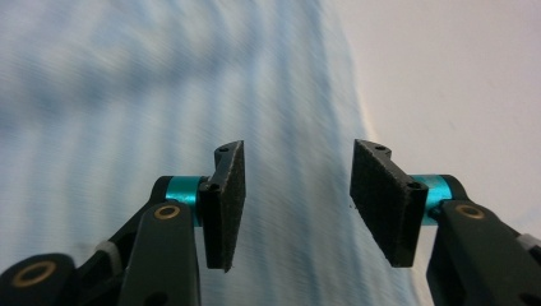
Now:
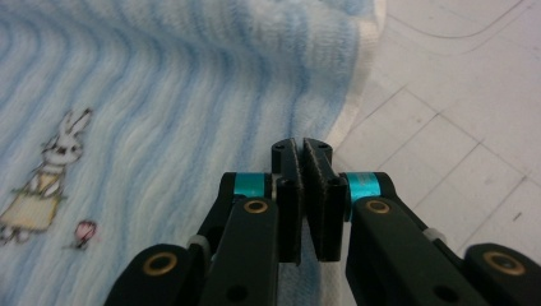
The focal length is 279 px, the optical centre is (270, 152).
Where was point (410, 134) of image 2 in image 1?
hidden
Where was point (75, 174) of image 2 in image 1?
out of view
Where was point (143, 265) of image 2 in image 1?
on the gripper
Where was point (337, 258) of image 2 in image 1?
on the gripper
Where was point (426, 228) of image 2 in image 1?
on the gripper
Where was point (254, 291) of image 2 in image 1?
on the gripper
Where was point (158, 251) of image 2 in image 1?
on the gripper
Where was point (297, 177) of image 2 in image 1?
on the gripper
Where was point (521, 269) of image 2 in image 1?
on the gripper
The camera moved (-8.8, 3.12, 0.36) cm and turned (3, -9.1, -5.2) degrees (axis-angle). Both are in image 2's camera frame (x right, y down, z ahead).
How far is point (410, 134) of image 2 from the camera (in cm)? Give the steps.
In image 1: hidden, so can't triangulate
Estimated depth ~ 11.7 cm
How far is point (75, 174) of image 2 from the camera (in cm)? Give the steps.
In image 1: out of view, so can't triangulate
Estimated depth ~ 12.0 cm
